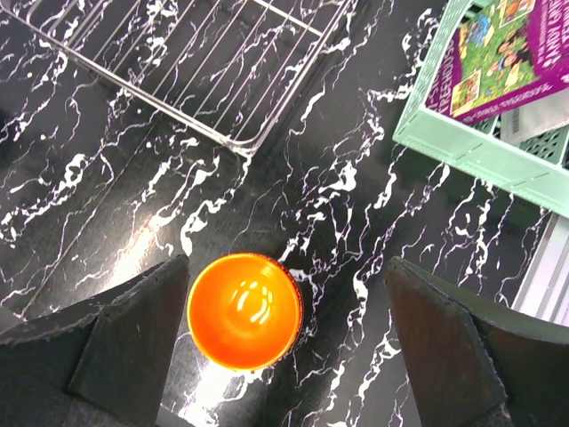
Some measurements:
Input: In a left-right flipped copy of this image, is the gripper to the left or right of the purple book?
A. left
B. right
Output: B
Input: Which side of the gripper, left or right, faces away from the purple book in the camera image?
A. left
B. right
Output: A
